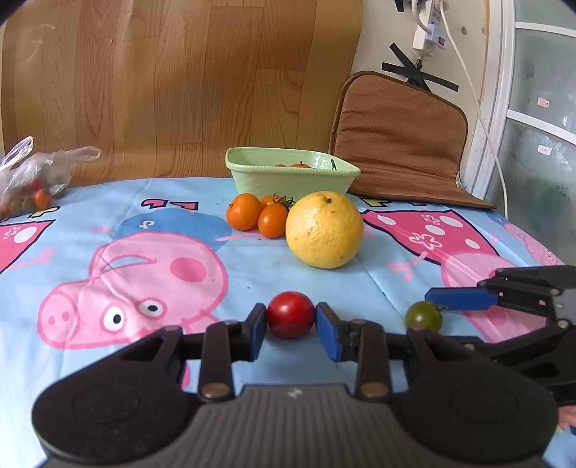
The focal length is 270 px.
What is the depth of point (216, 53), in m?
0.341
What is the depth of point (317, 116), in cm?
46.3
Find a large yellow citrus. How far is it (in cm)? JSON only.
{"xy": [324, 226], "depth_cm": 19.8}
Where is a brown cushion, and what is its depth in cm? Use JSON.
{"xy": [405, 137], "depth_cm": 49.9}
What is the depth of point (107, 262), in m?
0.190
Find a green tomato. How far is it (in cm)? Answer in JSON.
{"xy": [424, 314], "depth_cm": 15.6}
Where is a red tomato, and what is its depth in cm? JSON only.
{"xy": [291, 314], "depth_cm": 14.5}
